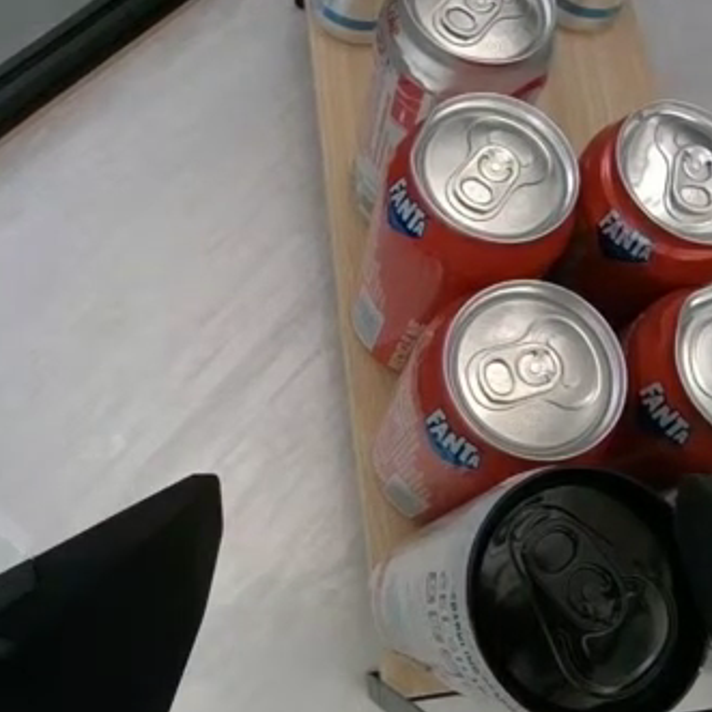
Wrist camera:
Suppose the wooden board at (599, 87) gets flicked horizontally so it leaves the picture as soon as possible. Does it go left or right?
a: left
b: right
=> b
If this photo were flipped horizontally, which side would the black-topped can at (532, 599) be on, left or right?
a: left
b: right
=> a
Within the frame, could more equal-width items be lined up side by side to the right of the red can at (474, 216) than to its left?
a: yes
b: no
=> b
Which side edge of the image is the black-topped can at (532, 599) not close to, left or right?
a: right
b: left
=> b
